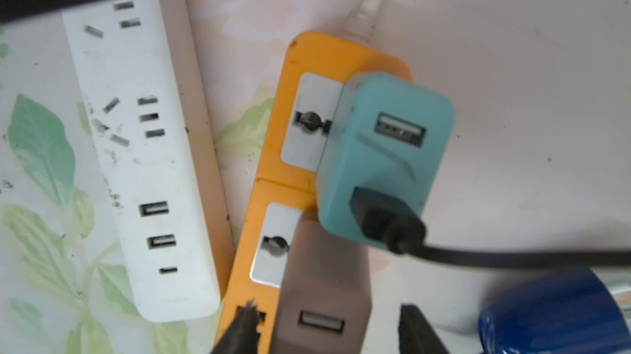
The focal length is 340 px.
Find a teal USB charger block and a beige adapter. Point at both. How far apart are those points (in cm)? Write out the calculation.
Teal USB charger block: pixel (391, 126), depth ≈ 9.6 cm
Beige adapter: pixel (324, 303), depth ≈ 9.2 cm
Difference across the image ≈ 4.9 cm
Depth difference = 9.6 - 9.2 = 0.4 cm
Straight-line distance = sqrt(difference across the image^2 + depth difference^2) = sqrt(4.9^2 + 0.4^2) = 4.9 cm
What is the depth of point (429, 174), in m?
0.099
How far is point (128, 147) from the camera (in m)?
0.141
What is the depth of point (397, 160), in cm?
9.7
